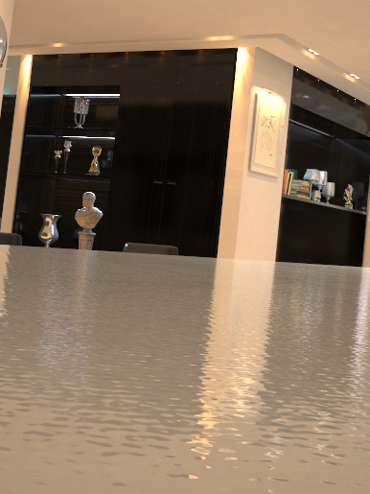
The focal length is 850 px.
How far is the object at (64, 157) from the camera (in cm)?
902.1
